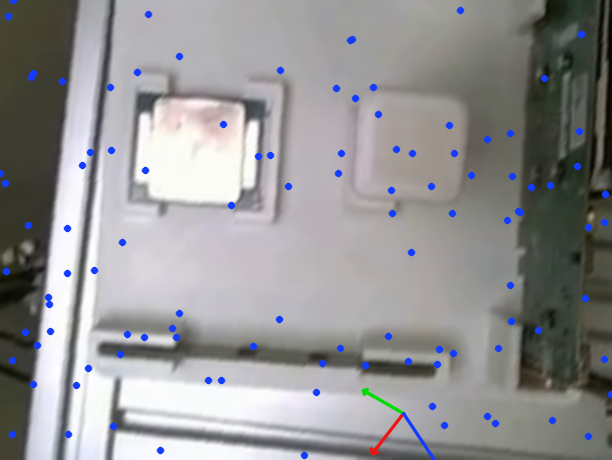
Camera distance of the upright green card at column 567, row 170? ~0.297 m
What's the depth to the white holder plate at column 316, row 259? ~0.357 m
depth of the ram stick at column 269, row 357 ~0.345 m
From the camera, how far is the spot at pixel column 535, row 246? ~0.324 m
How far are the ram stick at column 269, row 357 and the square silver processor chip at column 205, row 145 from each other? ~0.090 m
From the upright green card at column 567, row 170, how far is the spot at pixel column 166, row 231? ~0.165 m
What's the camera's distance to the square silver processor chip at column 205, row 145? ~0.343 m
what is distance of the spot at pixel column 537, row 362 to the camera ~0.312 m
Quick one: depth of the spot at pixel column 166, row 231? ~0.359 m
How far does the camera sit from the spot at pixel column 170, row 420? ~0.373 m
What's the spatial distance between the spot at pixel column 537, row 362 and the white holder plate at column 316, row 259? ~0.100 m
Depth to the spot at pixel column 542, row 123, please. ~0.326 m
